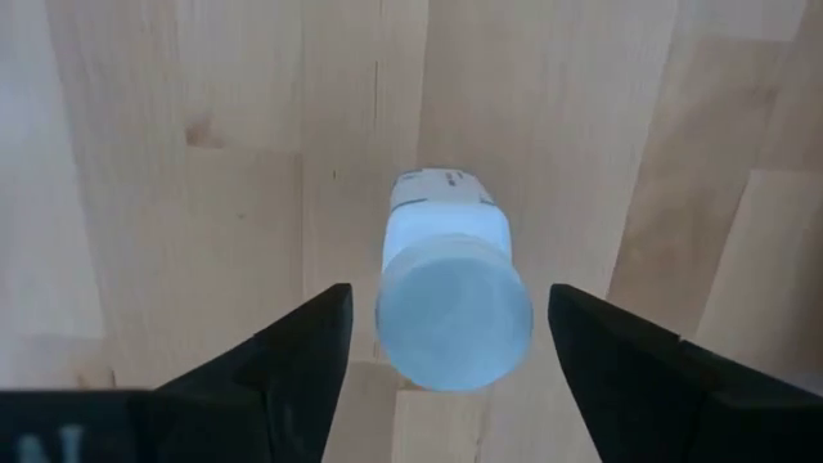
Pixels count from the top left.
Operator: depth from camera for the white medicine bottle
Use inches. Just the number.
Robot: 4.0
